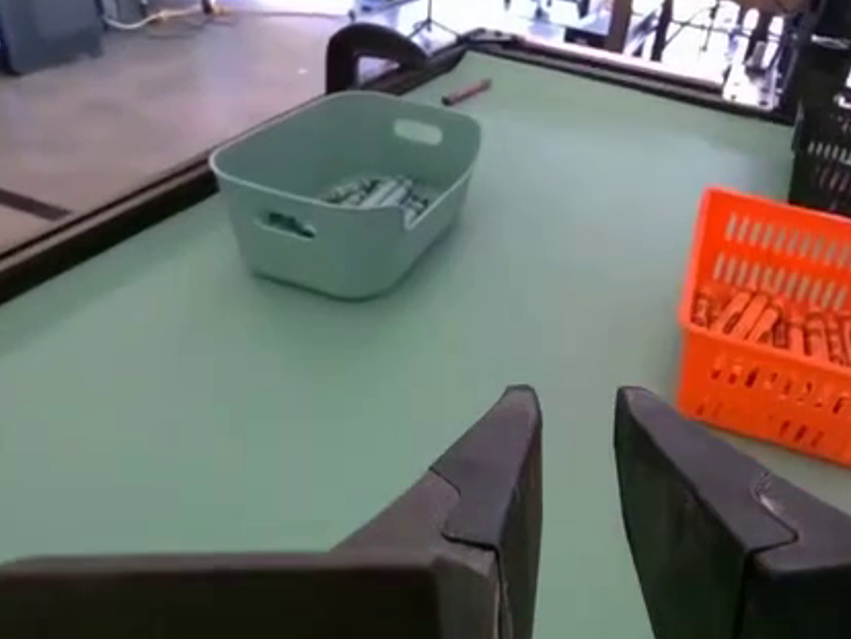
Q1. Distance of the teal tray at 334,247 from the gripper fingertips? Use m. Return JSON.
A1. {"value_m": 0.240}

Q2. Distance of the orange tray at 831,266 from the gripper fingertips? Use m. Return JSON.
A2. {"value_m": 0.327}

